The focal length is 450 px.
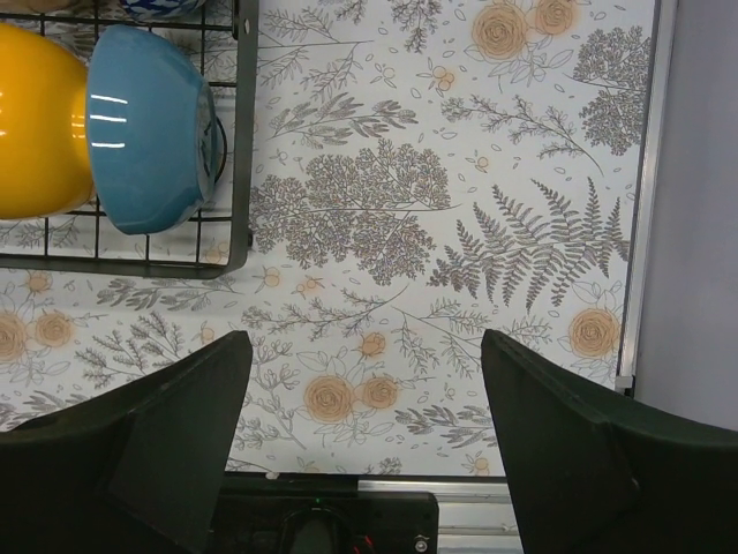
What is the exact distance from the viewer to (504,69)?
1.076 ft

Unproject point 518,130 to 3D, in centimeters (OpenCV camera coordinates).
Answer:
(11.0, -11.2, 33.4)

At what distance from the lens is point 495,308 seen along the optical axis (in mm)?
352

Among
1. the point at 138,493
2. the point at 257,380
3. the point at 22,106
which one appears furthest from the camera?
the point at 257,380

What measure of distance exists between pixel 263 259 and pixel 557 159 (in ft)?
0.766

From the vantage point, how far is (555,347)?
357 mm

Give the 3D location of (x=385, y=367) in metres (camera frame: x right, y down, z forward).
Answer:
(0.013, 0.067, 0.358)

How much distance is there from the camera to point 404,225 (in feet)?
1.124

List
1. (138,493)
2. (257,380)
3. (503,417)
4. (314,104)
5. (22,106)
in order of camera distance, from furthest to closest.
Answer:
(257,380), (314,104), (22,106), (503,417), (138,493)

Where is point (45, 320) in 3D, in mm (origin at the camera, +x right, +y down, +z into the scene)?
(-252, 30, 348)

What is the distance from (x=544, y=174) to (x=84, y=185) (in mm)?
309

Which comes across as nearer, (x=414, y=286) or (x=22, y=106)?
(x=22, y=106)

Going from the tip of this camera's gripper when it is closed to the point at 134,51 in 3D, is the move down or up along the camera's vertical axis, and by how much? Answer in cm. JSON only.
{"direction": "up", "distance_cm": 13.5}

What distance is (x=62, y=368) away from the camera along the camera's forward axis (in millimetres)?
354

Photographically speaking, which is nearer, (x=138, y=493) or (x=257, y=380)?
(x=138, y=493)

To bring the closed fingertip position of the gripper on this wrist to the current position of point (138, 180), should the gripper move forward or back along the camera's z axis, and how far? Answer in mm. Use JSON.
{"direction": "forward", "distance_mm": 81}

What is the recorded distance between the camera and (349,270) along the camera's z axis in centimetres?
34.7

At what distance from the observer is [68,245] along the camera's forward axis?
341 mm

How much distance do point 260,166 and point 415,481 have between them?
0.280m

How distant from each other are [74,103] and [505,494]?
41.0 centimetres

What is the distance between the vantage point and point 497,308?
35.2 centimetres

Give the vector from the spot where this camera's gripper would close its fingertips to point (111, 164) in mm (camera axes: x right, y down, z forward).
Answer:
(-126, -77, 72)

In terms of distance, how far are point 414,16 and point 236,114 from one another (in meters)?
0.154

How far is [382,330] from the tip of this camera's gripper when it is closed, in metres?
0.205

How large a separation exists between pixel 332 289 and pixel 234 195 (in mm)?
109

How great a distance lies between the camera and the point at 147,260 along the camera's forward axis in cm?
32.3
